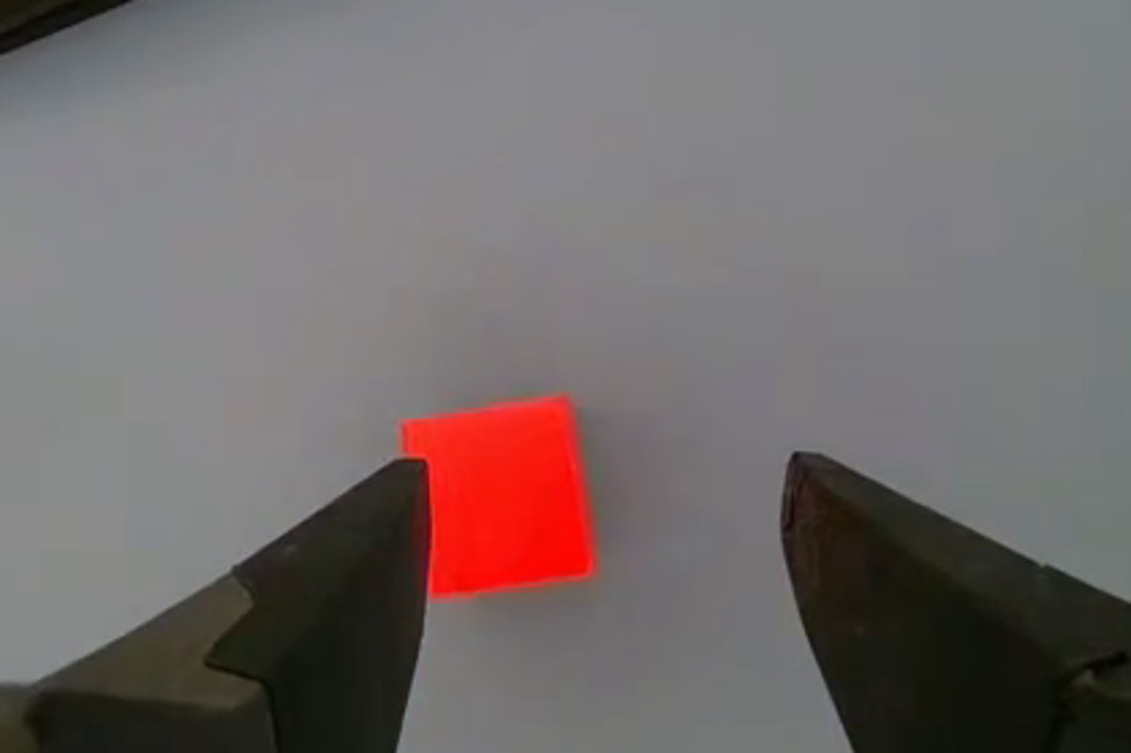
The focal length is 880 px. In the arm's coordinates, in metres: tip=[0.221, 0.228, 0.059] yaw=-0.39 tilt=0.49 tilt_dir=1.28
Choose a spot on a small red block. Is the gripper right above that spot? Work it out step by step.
Small red block: at (504, 498)
Going straight down, the gripper lands at: (596, 495)
Gap right in the picture ≈ -0.015 m
Gap up in the picture ≈ -0.001 m
Picture right, in the arm's axes = (cos(yaw), sin(yaw)) = (cos(-0.39), sin(-0.39)) = (0.925, -0.380)
Picture up, in the arm's axes = (-sin(yaw), cos(yaw)) = (0.380, 0.925)
Move = gap right × picture right + gap up × picture up = -0.015 × (0.925, -0.380) + (-0.001) × (0.380, 0.925) = (-0.014, 0.005) m
Target = tip + move = (0.221, 0.228) + (-0.014, 0.005) = (0.207, 0.233) m
Distance to move = √((-0.014)² + 0.005²) = 0.015 m
Lined up (within 0.02 m)? 0.015 < 0.02, so yes
